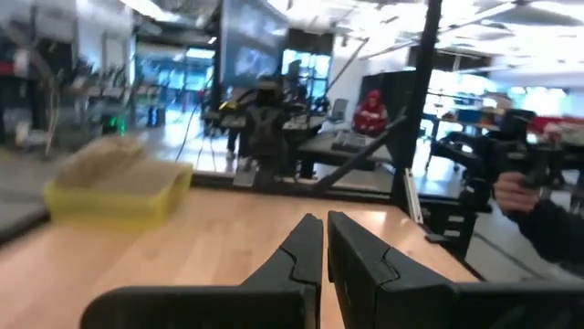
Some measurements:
(1) Need depth of the surface at x=222, y=185 from the camera. Use feet. Just the number.
Solution: 2.5
(2) Need depth of the surface at x=325, y=47 from the camera. Use feet. Just the number.
Solution: 15.9
(3) Need depth of the surface at x=205, y=280 from the camera. Use feet. Just the number.
Solution: 1.3
(4) Need depth of the surface at x=276, y=176 from the camera. Use feet. Just the number.
Solution: 2.6
